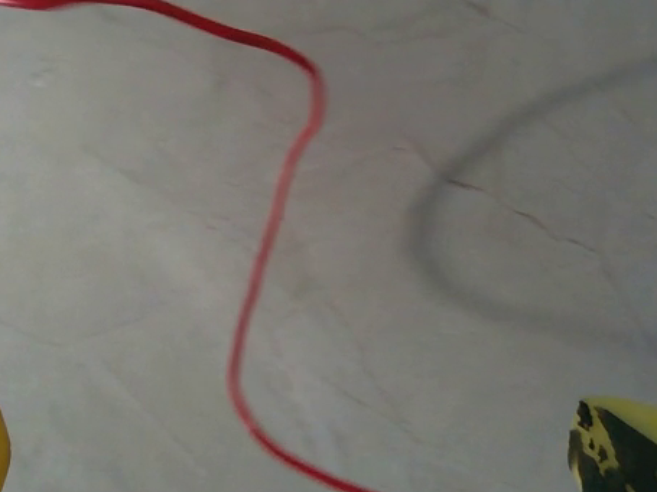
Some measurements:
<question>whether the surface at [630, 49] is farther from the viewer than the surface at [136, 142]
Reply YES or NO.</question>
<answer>NO</answer>
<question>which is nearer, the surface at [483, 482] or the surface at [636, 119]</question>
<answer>The surface at [636, 119] is the nearer one.</answer>
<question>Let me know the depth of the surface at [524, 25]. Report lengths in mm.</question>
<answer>175mm or so.</answer>
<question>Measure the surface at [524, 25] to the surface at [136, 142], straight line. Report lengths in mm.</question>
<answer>Looks like 137mm.</answer>
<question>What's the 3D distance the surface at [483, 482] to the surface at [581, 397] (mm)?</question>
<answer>44mm or so.</answer>
